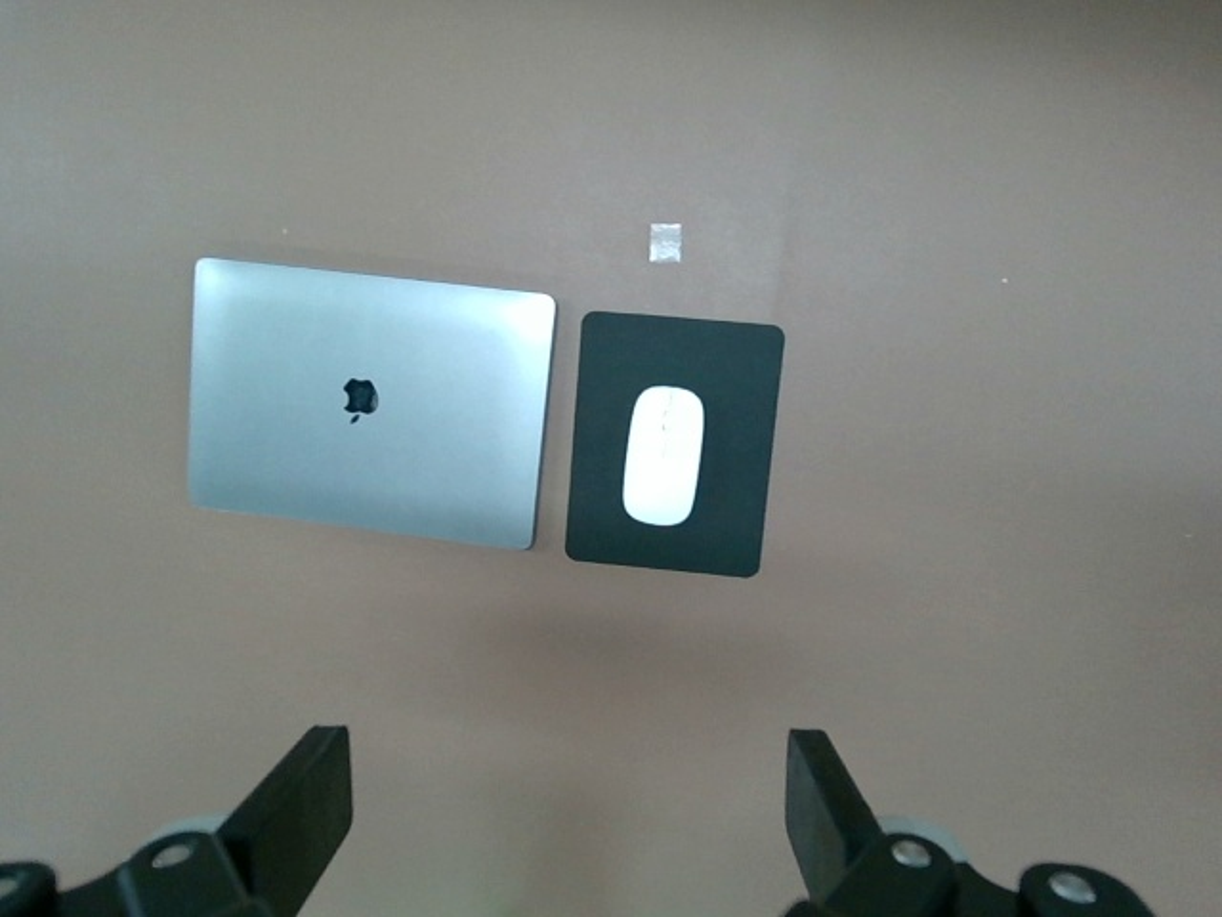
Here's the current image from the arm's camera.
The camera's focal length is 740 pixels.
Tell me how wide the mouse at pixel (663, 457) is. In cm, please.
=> 5.9 cm
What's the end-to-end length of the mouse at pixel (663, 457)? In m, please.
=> 0.113 m
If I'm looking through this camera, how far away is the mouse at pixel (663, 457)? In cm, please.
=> 60.5 cm
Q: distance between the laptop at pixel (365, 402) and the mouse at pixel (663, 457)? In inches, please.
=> 9.9 in
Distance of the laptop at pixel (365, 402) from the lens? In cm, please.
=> 61.4 cm
